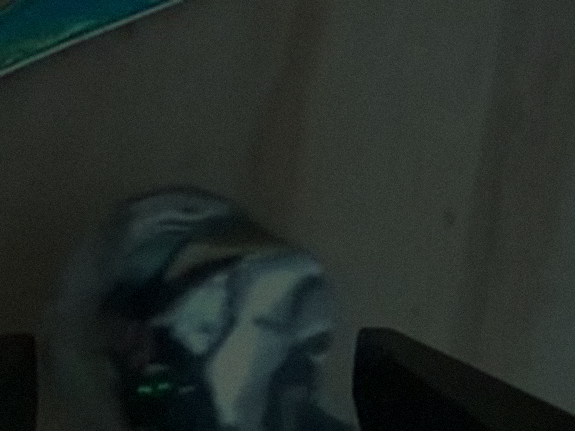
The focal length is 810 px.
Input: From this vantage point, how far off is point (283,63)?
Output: Estimated at 5.2 in.
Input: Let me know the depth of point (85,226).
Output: Roughly 4.5 in.
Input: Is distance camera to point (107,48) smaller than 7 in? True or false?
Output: true
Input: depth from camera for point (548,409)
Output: Its depth is about 3.4 in.
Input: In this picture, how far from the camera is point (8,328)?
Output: I'd estimate 4.3 in.
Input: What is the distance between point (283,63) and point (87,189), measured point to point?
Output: It comes to 1.5 in.
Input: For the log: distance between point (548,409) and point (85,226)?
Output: Around 2.5 in.
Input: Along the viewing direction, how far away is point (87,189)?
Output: About 4.5 in.
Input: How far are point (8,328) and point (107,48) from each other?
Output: Roughly 1.7 in.
